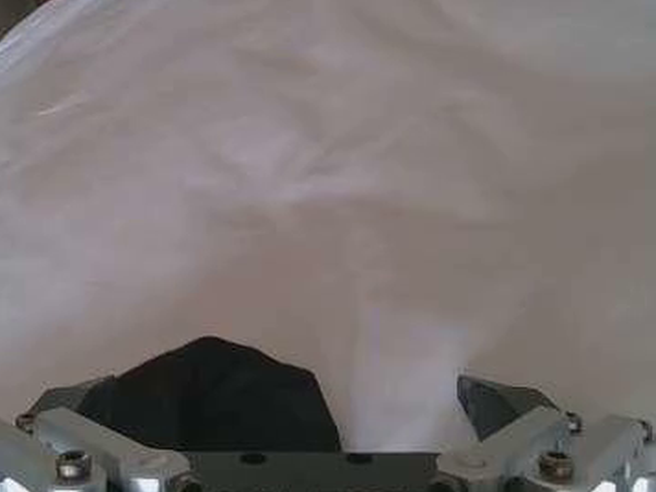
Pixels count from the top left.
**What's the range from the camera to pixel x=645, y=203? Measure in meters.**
Depth: 0.257 meters.

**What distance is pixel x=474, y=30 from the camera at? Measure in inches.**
Estimated at 16.6 inches.

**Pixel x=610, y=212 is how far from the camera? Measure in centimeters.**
Approximately 26.1 centimeters.

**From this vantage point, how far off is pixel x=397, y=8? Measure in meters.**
0.495 meters.

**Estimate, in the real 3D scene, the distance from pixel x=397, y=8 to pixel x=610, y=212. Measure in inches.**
It's about 11.1 inches.

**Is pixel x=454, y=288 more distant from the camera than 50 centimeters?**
No

